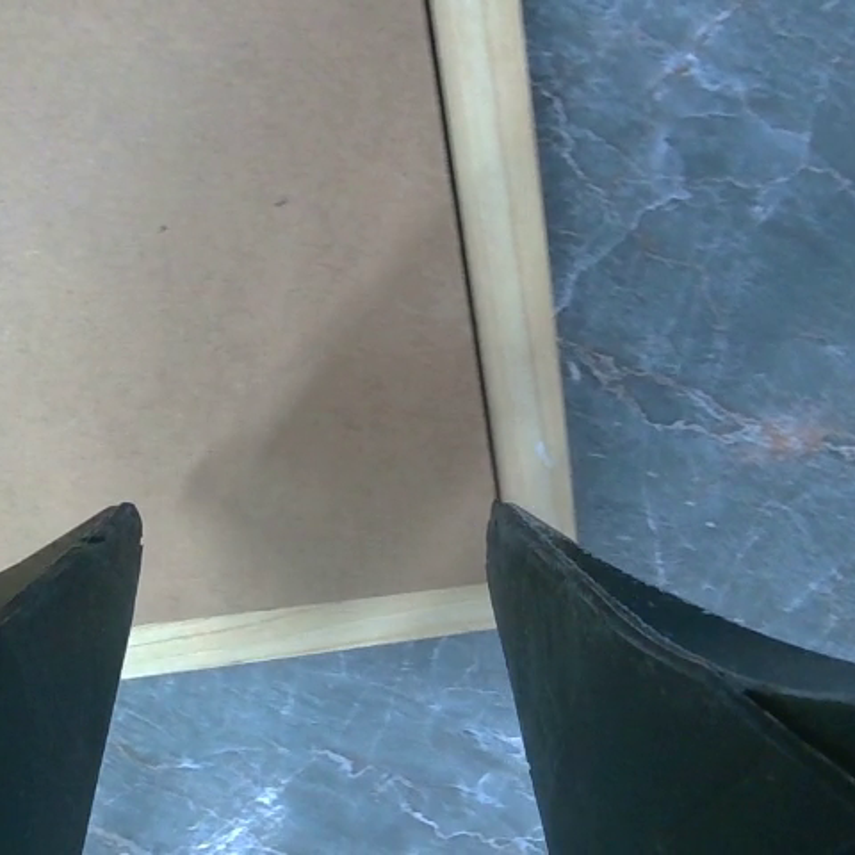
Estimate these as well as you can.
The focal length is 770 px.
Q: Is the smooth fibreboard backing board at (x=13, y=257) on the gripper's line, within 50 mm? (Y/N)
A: N.
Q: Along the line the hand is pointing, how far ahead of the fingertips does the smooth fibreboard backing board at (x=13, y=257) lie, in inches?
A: 2.0
